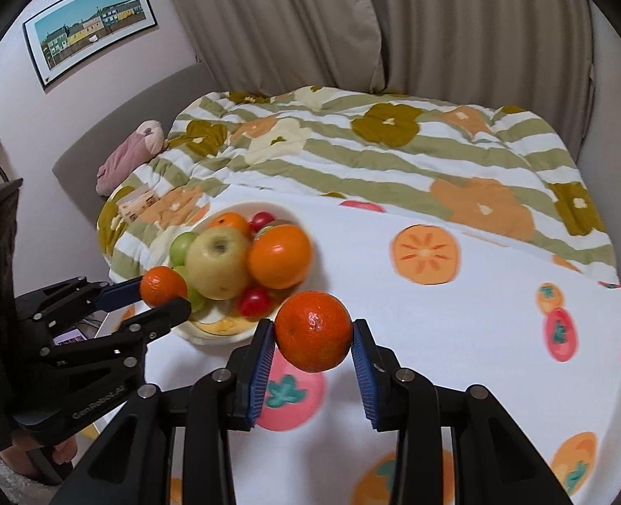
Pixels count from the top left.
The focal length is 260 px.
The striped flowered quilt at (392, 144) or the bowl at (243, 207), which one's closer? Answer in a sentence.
I'd say the bowl.
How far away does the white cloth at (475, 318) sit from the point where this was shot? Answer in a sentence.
The depth is 20.5 centimetres.
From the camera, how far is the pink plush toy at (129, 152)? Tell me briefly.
Maybe 81.3 centimetres.
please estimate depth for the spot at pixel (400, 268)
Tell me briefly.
Close to 25.8 centimetres.
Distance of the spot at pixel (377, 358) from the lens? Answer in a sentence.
I'd estimate 8.3 centimetres.
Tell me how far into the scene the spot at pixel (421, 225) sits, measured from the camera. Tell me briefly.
28.9 centimetres, roughly.
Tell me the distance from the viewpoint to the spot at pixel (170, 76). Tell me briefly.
100.2 centimetres, roughly.
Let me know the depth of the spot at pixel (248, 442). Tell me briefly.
17.8 centimetres, roughly.
